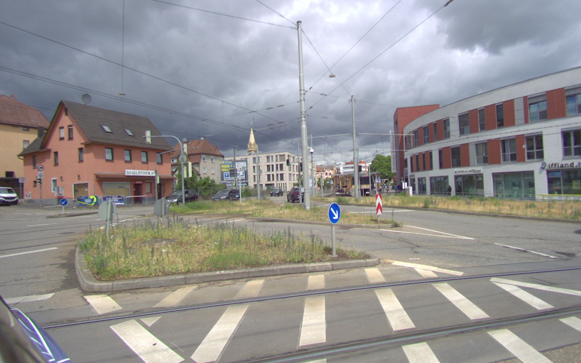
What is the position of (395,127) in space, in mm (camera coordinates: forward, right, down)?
(65271, 21967, -11092)

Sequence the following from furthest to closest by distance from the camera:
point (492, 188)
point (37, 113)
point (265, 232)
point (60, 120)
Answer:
point (37, 113) > point (492, 188) > point (60, 120) > point (265, 232)

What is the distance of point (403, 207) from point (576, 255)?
14.3 metres

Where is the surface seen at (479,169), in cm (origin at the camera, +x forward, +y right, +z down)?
(3853, 2317, -139)

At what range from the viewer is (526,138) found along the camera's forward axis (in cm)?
3382

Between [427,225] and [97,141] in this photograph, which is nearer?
[427,225]

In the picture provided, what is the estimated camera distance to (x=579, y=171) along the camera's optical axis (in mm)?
30321

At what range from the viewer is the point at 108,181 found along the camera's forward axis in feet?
104

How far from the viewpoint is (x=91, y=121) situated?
32.7m

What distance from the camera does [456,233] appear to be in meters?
10.2

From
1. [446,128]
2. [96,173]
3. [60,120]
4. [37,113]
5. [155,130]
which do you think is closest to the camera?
[96,173]

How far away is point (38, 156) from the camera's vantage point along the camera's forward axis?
115ft

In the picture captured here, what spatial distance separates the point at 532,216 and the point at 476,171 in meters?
28.5

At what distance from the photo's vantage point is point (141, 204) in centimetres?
3539

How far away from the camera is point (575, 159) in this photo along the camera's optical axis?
3056 centimetres

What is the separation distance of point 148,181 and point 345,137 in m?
22.9

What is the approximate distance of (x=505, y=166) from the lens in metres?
35.7

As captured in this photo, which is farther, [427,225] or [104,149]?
[104,149]

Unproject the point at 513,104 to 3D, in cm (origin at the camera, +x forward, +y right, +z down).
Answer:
(3479, 2474, -826)

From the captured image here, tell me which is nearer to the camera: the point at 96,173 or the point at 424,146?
the point at 96,173

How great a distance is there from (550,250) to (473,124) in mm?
36638

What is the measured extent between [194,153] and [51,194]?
149 ft

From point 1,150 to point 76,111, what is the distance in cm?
2191
